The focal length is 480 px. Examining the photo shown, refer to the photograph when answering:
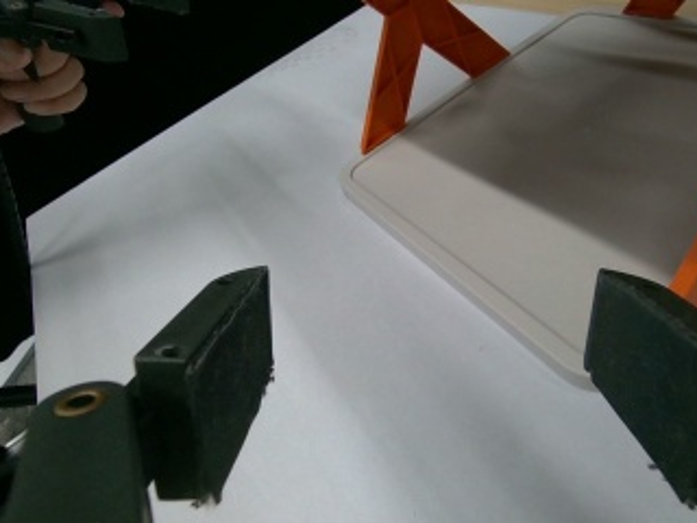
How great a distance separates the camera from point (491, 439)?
19.2 centimetres

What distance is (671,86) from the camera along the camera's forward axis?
27.6 cm

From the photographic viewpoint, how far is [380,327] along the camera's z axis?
0.254 metres

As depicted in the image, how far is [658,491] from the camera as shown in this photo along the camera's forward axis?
157mm

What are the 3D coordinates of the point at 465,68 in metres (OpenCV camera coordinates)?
(0.090, -0.148, 0.358)

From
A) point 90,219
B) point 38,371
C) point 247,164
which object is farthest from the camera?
point 90,219

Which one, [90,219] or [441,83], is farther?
[90,219]

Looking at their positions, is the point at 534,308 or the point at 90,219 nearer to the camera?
the point at 534,308

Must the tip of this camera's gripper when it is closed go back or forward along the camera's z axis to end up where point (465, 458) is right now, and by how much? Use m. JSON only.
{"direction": "forward", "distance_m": 0.080}

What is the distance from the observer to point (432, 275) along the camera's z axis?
10.41 inches

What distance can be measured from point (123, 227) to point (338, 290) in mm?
262

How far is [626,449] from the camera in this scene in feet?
0.556

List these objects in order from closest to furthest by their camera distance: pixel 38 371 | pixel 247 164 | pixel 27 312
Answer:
pixel 38 371 < pixel 247 164 < pixel 27 312

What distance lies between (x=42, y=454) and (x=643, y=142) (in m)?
0.296

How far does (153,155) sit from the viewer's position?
533 millimetres

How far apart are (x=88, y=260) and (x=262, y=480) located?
0.978 ft

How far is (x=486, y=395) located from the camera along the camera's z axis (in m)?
0.205

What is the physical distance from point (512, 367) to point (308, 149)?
0.275 metres

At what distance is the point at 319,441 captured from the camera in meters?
0.225

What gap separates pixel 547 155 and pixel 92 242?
15.66 inches

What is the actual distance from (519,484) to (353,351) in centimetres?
10.4

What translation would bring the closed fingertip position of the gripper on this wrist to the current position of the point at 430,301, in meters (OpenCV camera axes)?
(0.027, 0.015, 0.141)

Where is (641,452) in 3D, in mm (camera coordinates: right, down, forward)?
(108, 71, 167)

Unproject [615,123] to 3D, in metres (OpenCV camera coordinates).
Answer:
(0.162, -0.084, 0.274)

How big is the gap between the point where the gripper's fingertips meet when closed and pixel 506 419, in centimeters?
11.5

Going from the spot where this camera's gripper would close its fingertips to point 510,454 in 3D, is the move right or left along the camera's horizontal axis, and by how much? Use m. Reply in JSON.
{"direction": "right", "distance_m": 0.048}

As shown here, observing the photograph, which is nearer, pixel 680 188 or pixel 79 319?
pixel 680 188
